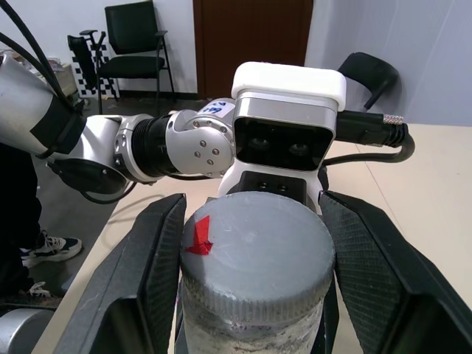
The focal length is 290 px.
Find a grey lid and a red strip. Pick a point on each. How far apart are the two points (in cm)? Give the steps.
Grey lid: pixel (269, 261), depth ~ 7.5 cm
Red strip: pixel (202, 246), depth ~ 8.0 cm
Gap across the image ~ 1.8 cm
Depth gap = 8.0 - 7.5 = 0.5 cm
Straight-line distance = sqrt(gap across the image**2 + depth gap**2) = sqrt(1.8**2 + 0.5**2) = 1.9 cm
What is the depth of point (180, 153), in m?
0.25
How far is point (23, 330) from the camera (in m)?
0.30
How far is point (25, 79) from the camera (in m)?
0.23
